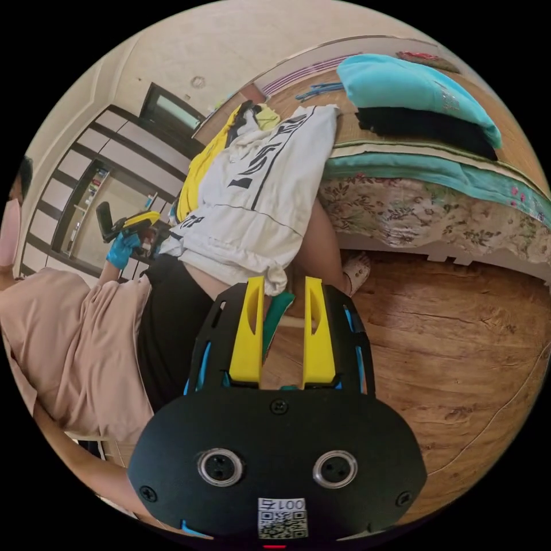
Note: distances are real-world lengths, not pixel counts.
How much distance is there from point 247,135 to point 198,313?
62.0 cm

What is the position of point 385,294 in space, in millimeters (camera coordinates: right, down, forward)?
(466, 62, 598)

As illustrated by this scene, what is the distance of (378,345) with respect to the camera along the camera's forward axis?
21.56 inches

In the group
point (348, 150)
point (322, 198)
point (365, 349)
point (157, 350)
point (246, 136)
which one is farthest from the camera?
point (246, 136)

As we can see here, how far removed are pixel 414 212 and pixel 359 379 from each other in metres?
0.379

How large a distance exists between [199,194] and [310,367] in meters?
0.671

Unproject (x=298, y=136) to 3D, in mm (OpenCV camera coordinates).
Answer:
(47, -306, 263)

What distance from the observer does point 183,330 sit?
19.3cm

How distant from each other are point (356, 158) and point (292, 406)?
34.5 cm

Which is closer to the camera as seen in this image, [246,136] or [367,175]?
[367,175]

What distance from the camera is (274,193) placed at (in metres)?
0.244

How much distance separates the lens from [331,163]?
253mm

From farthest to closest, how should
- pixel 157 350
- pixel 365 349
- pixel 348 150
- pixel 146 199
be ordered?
1. pixel 146 199
2. pixel 348 150
3. pixel 157 350
4. pixel 365 349

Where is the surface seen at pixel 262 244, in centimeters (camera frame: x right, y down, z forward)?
(-2.1, -4.9, 22.1)

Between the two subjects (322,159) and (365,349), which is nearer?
(365,349)

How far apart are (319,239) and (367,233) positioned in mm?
190

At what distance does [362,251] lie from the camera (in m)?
0.692

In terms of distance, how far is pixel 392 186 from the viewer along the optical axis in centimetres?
23.5

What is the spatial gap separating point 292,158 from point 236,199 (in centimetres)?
12.9

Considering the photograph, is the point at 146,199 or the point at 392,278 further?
the point at 146,199

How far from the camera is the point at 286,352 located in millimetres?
808

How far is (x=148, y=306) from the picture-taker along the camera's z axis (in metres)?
0.219

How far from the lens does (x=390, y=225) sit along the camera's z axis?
12.96 inches
